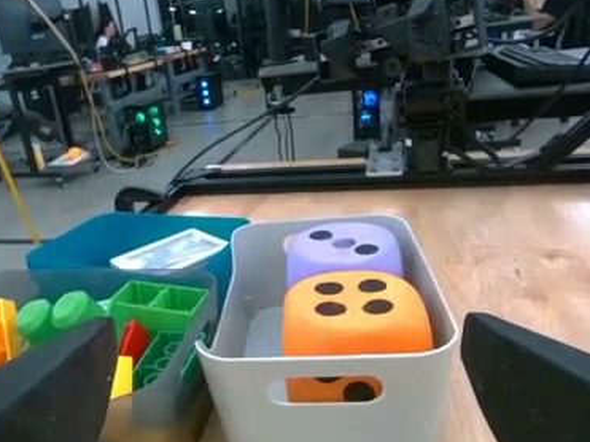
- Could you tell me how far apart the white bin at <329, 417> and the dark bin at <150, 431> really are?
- 0.094 m.
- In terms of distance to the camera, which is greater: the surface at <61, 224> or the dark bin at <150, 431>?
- The surface at <61, 224>.
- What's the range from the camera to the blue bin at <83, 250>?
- 0.515 m.
